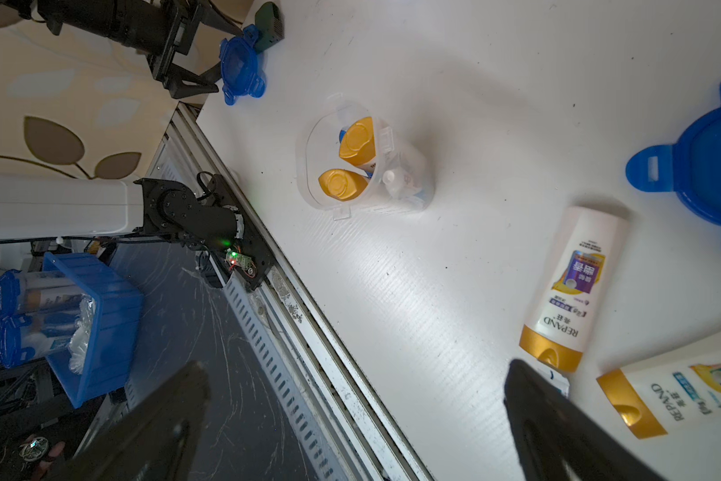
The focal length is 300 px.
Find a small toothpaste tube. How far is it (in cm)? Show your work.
Pixel: (590, 233)
Endpoints: (545, 363), (599, 211)
Span in pixels = sqrt((599 - 545)**2 + (363 - 211)**2) = 161 px
Physical span ~ 11.7 cm
Distance from the camera = focal length * physical span / span in pixels = 300 * 11.7 / 161 = 21.8 cm
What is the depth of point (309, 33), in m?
0.43
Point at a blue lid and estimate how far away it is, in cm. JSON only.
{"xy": [244, 80], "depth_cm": 48.0}
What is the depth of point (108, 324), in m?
0.57
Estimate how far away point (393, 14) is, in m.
0.36
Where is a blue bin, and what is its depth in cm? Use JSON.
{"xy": [117, 296], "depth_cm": 56.9}
